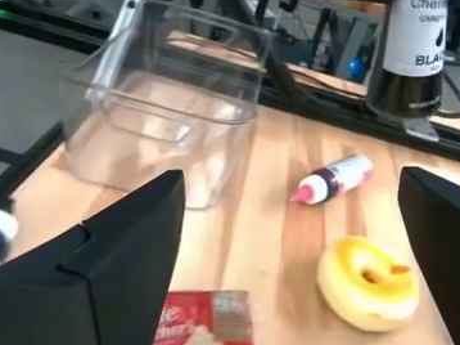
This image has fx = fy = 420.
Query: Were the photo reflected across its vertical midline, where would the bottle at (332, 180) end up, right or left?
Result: left
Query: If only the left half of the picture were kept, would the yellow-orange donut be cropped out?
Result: yes
